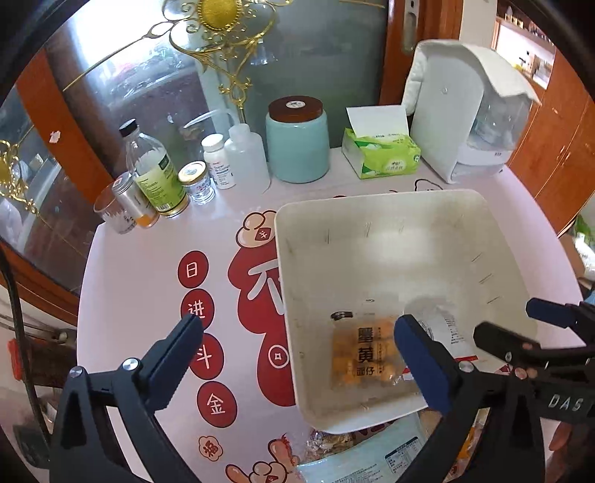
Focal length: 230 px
the surface at (248,184) distance to camera (metres): 0.374
distance camera to the surface at (317,326) (metres): 0.270
range to the surface at (259,428) (metres): 0.212
farthest of the surface at (427,293) and the surface at (327,370): surface at (427,293)
